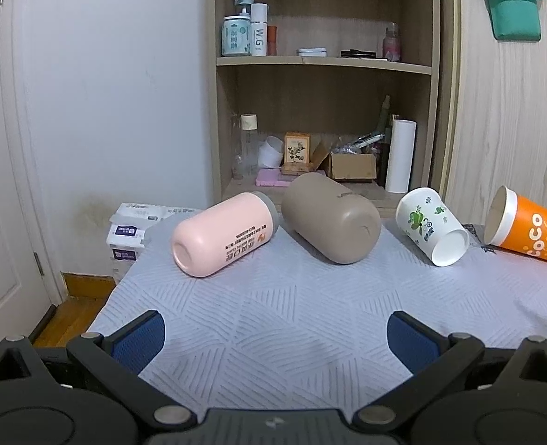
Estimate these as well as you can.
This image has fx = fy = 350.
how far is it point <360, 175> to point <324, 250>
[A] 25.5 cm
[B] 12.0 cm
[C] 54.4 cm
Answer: [C]
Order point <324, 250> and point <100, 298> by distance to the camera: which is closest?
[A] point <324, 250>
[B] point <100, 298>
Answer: [A]
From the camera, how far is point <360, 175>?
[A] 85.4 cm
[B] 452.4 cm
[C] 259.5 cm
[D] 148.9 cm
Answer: [A]
